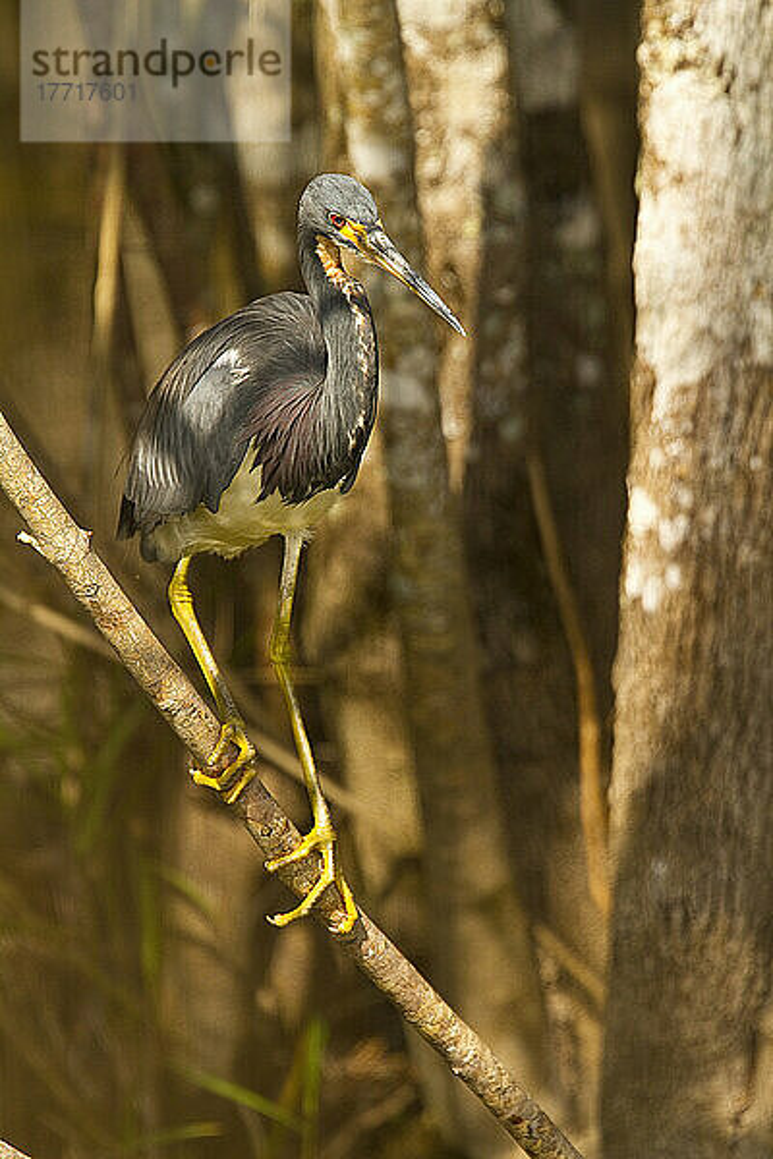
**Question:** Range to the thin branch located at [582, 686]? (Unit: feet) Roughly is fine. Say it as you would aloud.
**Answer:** six feet

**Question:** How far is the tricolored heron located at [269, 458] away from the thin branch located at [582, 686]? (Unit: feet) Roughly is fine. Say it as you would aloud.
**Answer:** two feet

